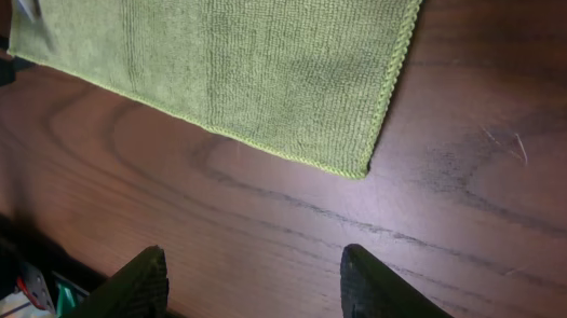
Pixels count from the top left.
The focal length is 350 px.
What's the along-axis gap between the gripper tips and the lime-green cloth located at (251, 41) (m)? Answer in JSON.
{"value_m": 0.11}
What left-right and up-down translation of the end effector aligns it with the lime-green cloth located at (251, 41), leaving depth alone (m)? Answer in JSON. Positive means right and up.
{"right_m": 0.00, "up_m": 0.05}
